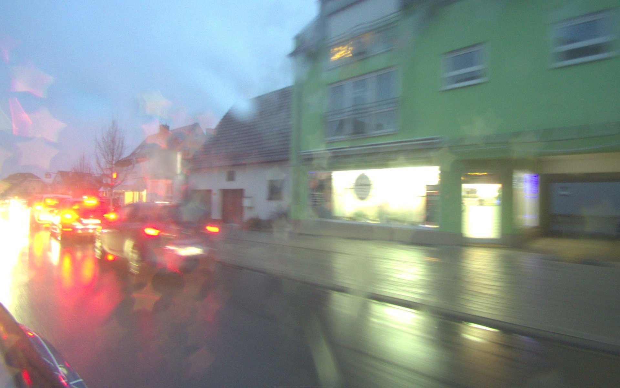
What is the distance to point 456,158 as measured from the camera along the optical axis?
922 cm

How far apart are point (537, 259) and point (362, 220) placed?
5.44 m

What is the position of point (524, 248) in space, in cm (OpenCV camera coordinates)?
(603, 148, 886)

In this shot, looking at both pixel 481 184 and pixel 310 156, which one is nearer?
pixel 481 184

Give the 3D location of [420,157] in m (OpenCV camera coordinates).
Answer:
(3.54, -1.04, 9.85)

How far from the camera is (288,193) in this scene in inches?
612

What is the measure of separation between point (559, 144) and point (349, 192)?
632 centimetres

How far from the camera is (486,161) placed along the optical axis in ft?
30.0

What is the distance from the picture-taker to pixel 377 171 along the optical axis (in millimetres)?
11054

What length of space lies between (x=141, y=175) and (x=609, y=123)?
3078cm

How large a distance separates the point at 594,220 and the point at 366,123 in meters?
20.6

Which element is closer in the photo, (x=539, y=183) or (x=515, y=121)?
(x=515, y=121)

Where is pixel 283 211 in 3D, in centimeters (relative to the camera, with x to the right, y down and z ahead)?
(-108, 88, 1567)

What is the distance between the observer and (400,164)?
1037 centimetres

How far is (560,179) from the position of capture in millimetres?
15265

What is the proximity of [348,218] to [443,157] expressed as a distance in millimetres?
4014

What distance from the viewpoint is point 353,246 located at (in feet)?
37.7

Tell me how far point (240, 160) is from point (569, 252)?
47.2 feet

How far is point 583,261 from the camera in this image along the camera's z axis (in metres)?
7.05

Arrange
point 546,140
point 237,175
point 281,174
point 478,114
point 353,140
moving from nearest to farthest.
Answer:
point 546,140
point 478,114
point 353,140
point 281,174
point 237,175

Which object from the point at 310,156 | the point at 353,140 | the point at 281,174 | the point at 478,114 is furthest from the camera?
the point at 281,174

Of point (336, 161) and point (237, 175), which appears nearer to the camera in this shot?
point (336, 161)

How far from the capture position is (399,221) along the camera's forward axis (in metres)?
10.5
